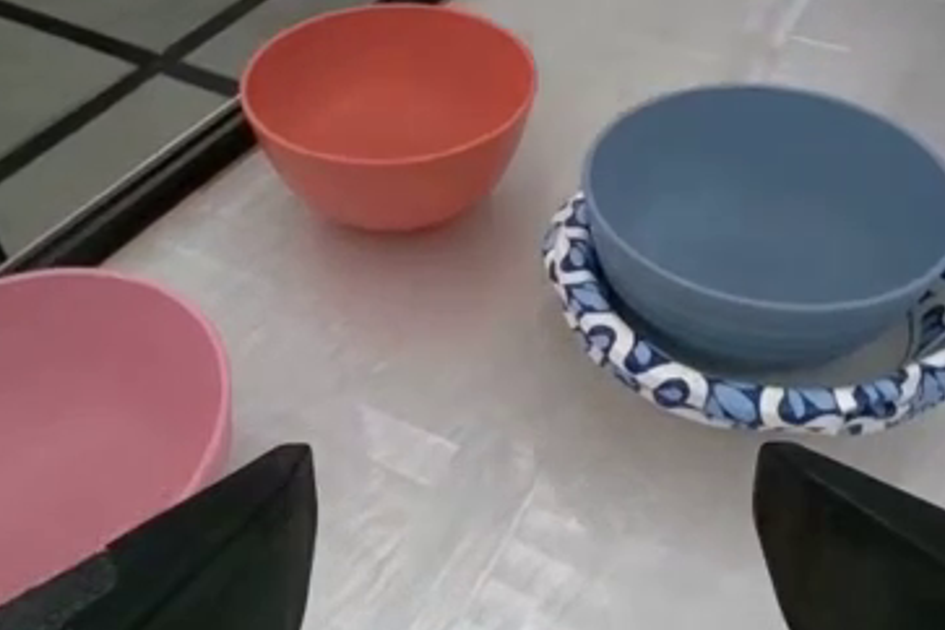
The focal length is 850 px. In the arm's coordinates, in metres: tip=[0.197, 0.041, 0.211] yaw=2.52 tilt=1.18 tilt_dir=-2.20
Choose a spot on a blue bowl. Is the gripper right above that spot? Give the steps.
Blue bowl: at (777, 212)
Going straight down, the gripper lands: below the image
Gap right in the image ~ 0.151 m
Gap up in the image ~ 0.282 m
Image right, in the arm's axes = (cos(yaw), sin(yaw)) = (cos(2.52), sin(2.52)) = (-0.813, 0.582)
Image up, in the arm's axes = (-sin(yaw), cos(yaw)) = (-0.582, -0.813)
Move = gap right * image right + gap up * image up = 0.151 * (-0.813, 0.582) + 0.282 * (-0.582, -0.813) = (-0.287, -0.141) m
New position = tip + move = (0.197, 0.041) + (-0.287, -0.141) = (-0.090, -0.100) m
Length of the move = sqrt((-0.287)**2 + (-0.141)**2) = 0.320 m
Lined up (within 0.02 m)? 0.320 >= 0.02, so no
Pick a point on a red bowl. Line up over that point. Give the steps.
Red bowl: at (389, 92)
Going straight down, the gripper lands: below the image
Gap right in the image ~ -0.048 m
Gap up in the image ~ 0.391 m
Image right, in the arm's axes = (cos(yaw), sin(yaw)) = (cos(2.52), sin(2.52)) = (-0.813, 0.582)
Image up, in the arm's axes = (-sin(yaw), cos(yaw)) = (-0.582, -0.813)
Move = gap right * image right + gap up * image up = -0.048 * (-0.813, 0.582) + 0.391 * (-0.582, -0.813) = (-0.189, -0.346) m
New position = tip + move = (0.197, 0.041) + (-0.189, -0.346) = (0.008, -0.305) m
Length of the move = sqrt((-0.189)**2 + (-0.346)**2) = 0.394 m
Lined up before moving (within 0.02 m)? 0.394 >= 0.02, so no
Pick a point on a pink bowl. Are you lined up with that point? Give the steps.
Pink bowl: at (19, 423)
Going straight down, the gripper lands: below the image
Gap right in the image ~ -0.183 m
Gap up in the image ~ 0.158 m
Image right, in the arm's axes = (cos(yaw), sin(yaw)) = (cos(2.52), sin(2.52)) = (-0.813, 0.582)
Image up, in the arm's axes = (-sin(yaw), cos(yaw)) = (-0.582, -0.813)
Move = gap right * image right + gap up * image up = -0.183 * (-0.813, 0.582) + 0.158 * (-0.582, -0.813) = (0.057, -0.235) m
New position = tip + move = (0.197, 0.041) + (0.057, -0.235) = (0.254, -0.194) m
Length of the move = sqrt(0.057**2 + (-0.235)**2) = 0.242 m
Lined up (within 0.02 m)? 0.242 >= 0.02, so no
